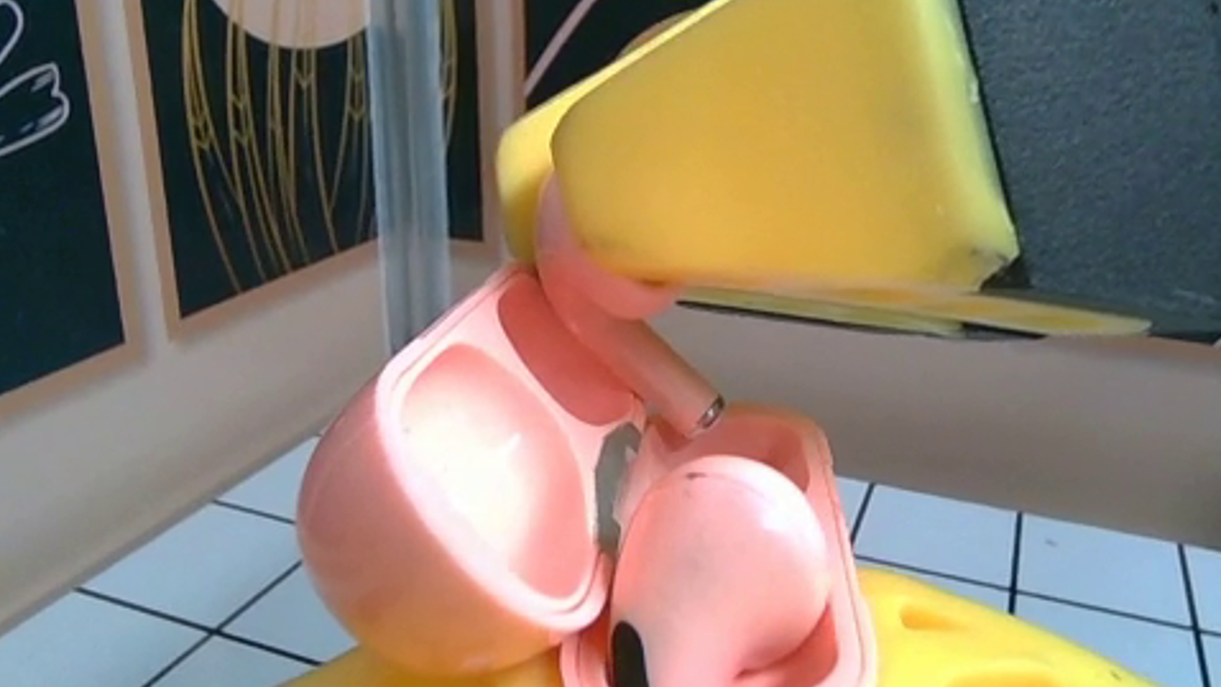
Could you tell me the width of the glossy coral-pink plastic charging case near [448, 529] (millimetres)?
21 mm.
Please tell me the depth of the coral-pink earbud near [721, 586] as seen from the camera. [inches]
2.5 in.
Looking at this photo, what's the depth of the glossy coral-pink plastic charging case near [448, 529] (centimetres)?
5.7 cm.
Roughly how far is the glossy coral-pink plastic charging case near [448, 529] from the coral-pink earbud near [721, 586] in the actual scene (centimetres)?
1.7 cm.
